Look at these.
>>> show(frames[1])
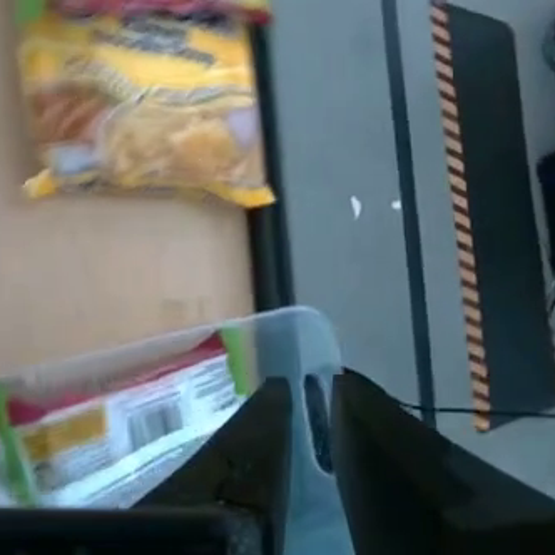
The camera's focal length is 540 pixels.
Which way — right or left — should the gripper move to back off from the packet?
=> Right
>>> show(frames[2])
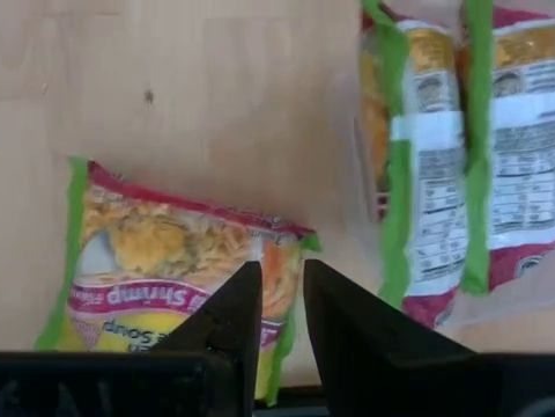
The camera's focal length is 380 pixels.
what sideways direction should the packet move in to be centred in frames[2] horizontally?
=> Left
